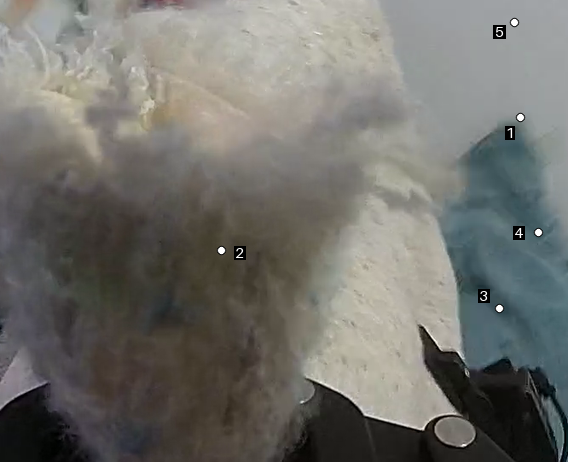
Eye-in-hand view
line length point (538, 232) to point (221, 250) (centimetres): 92.9
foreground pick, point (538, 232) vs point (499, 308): point (499, 308)
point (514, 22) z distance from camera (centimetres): 74.7
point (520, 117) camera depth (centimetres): 85.8
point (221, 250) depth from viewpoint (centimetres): 6.9
